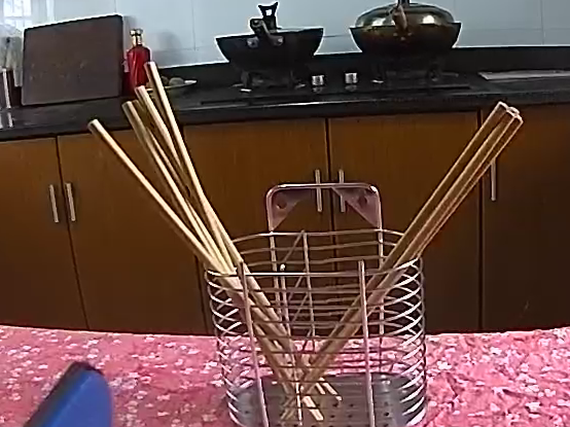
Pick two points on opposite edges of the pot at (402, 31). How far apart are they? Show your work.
Real size ≈ 26.3 cm
Opposite edges: (362, 15), (450, 47)
Size in the image = sqrt((450 - 362)^2 + (47 - 15)^2) = 94 px
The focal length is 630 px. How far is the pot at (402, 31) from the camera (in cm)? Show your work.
Distance from the camera = focal length * real size / size in the image = 630 * 26.3 / 94 = 176.3 cm
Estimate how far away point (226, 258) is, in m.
0.428
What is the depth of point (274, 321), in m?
0.423
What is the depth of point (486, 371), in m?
0.504
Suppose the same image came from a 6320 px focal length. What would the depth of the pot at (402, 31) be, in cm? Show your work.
Distance from the camera = focal length * real size / size in the image = 6320 * 26.3 / 94 = 1768.3 cm
